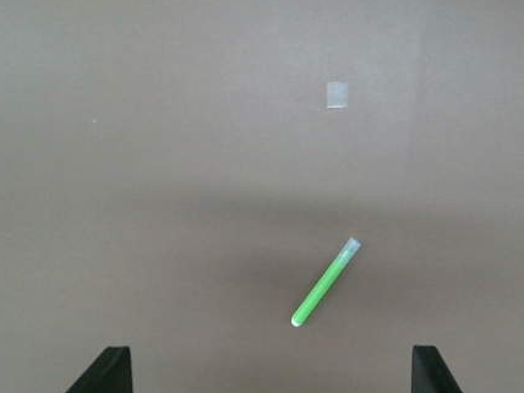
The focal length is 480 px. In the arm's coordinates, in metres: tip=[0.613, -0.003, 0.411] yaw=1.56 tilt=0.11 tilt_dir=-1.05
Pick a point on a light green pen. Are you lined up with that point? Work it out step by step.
Light green pen: at (329, 276)
Going straight down, the gripper lands at: (327, 178)
Offset right in the image ~ 0.002 m
Offset up in the image ~ -0.120 m
Image right, in the arm's axes = (cos(yaw), sin(yaw)) = (cos(1.56), sin(1.56)) = (0.011, 1.000)
Image up, in the arm's axes = (-sin(yaw), cos(yaw)) = (-1.000, 0.011)
Move = offset right * image right + offset up * image up = 0.002 * (0.011, 1.000) + (-0.120) * (-1.000, 0.011) = (0.120, 0.001) m
Goal = tip + move = (0.613, -0.003) + (0.120, 0.001) = (0.733, -0.002) m
Length of the move = sqrt(0.120**2 + 0.001**2) = 0.120 m
Lined up (within 0.02 m)? 0.120 >= 0.02, so no
